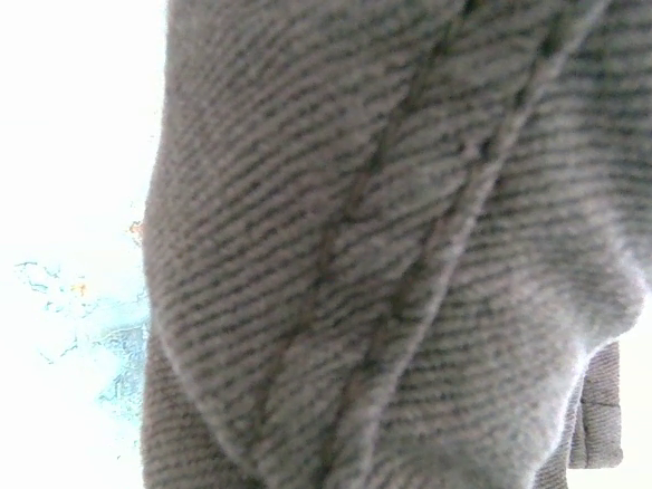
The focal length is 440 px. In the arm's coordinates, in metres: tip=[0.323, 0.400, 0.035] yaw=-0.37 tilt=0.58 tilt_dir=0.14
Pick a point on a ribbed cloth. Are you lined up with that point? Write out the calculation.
Ribbed cloth: pixel (410, 209)
Where the gripper would land: (269, 374)
Error right in the picture ≈ -0.010 m, after correcting for the viewing angle (in raw pixels, the point is right of the landing spot)
Error up in the picture ≈ 0.049 m
Picture right, in the arm's axes = (cos(yaw), sin(yaw)) = (cos(-0.37), sin(-0.37)) = (0.932, -0.362)
Picture up, in the arm's axes = (-sin(yaw), cos(yaw)) = (0.362, 0.932)
Move = error right × picture right + error up × picture up = -0.010 × (0.932, -0.362) + 0.049 × (0.362, 0.932) = (0.008, 0.049) m
Goal = tip + move = (0.323, 0.400) + (0.008, 0.049) = (0.331, 0.449) m
Distance to move = √(0.008² + 0.049²) = 0.050 m
Lined up (within 0.02 m)? 0.050 ≥ 0.02, so no
